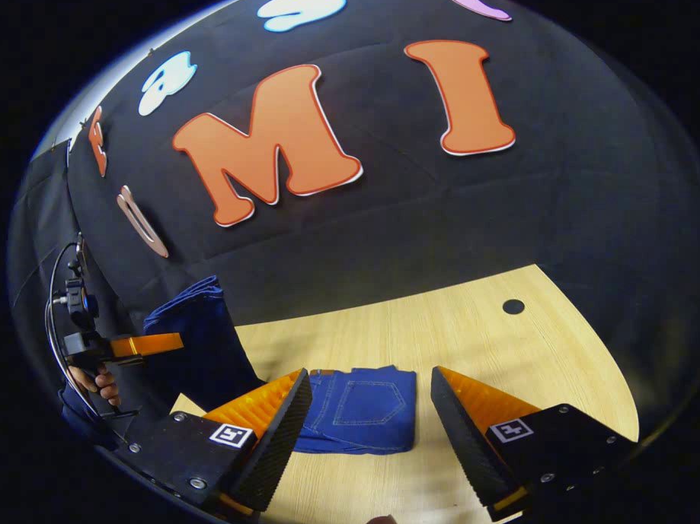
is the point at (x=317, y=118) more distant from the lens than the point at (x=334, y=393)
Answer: no
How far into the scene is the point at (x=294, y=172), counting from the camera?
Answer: 423 millimetres
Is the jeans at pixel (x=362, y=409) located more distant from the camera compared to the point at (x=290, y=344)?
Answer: no
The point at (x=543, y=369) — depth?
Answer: 292 millimetres
